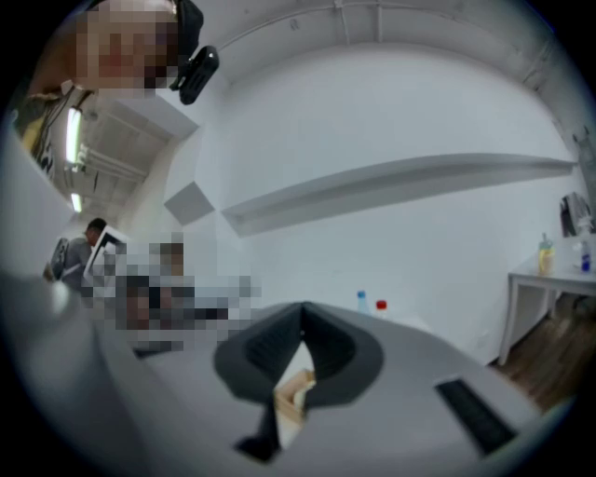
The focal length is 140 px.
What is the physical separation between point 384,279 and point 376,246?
170mm

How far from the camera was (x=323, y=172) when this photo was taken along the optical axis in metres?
0.583

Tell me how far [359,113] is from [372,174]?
34.1 cm

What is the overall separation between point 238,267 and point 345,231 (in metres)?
0.653

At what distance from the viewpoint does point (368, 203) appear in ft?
2.193

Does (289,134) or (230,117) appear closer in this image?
(289,134)

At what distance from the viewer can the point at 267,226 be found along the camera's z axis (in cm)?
81.9

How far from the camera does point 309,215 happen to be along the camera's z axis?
2.463ft

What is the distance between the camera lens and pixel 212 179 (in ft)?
2.374

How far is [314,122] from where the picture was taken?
625 millimetres

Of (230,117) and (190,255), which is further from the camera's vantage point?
(230,117)

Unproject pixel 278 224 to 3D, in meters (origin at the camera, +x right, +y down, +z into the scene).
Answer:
(-0.128, -0.065, 0.799)

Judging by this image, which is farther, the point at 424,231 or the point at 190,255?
the point at 190,255

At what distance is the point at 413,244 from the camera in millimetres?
585

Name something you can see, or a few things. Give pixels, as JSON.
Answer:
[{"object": "holder", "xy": [292, 390]}]

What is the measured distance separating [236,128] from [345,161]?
0.836m

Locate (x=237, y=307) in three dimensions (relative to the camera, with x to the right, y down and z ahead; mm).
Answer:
(-371, 427, 730)

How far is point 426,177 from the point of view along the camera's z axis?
58.2cm
